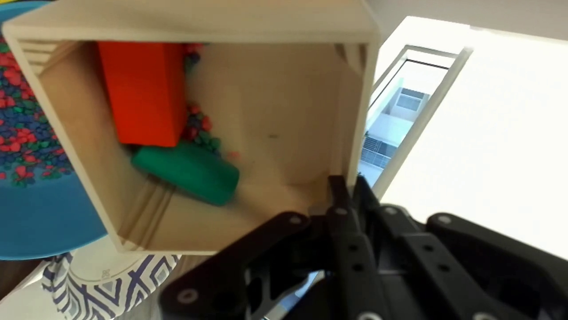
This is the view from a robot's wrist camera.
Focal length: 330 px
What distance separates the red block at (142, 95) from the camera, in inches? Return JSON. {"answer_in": 6.7}
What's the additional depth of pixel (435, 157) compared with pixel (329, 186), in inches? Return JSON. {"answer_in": 35.7}
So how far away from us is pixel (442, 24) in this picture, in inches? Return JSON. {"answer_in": 53.1}
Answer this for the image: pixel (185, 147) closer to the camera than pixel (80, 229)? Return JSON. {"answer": true}
